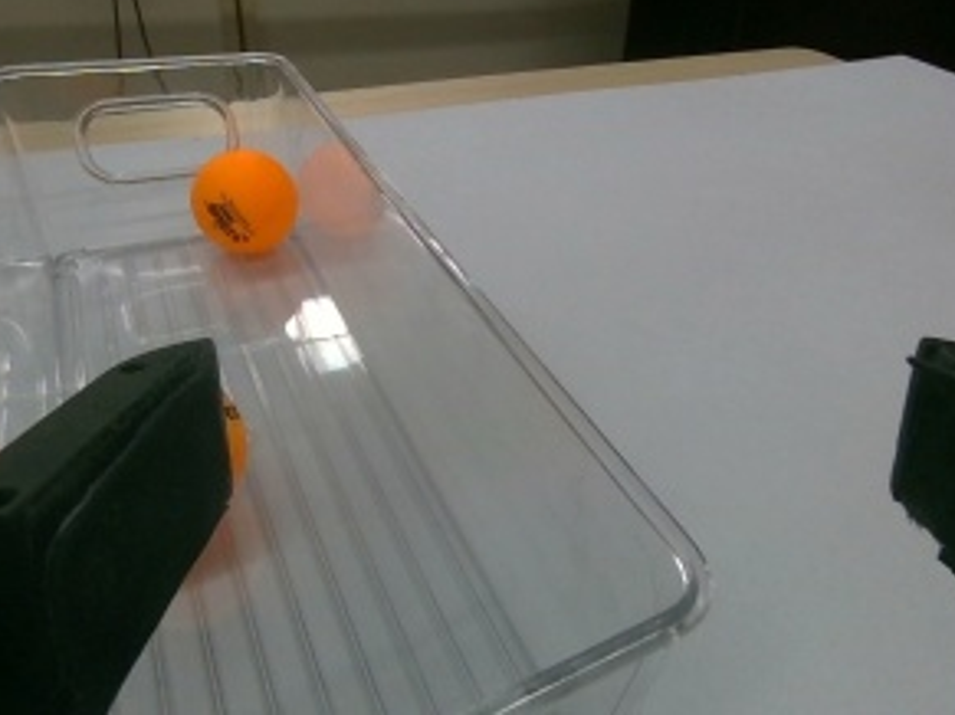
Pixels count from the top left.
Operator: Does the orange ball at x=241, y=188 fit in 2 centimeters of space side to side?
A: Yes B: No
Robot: B
